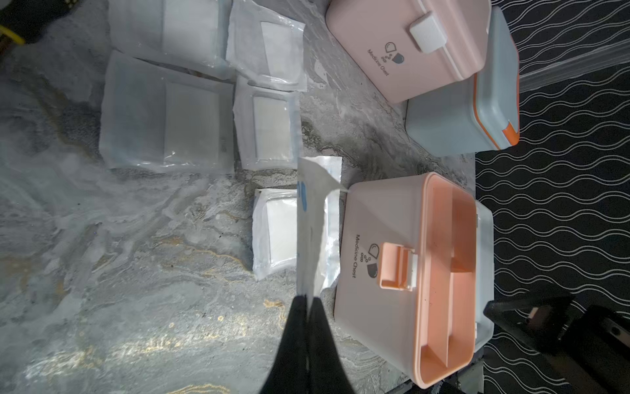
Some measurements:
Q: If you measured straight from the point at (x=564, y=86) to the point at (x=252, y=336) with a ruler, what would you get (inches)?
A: 38.0 inches.
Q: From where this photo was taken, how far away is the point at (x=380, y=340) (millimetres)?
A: 256 millimetres.
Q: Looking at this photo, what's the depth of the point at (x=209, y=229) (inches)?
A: 9.3 inches.
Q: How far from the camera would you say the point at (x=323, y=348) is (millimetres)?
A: 65 millimetres.
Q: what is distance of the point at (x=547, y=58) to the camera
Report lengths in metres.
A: 0.609 metres.
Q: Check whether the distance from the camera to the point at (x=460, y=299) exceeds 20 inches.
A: No.
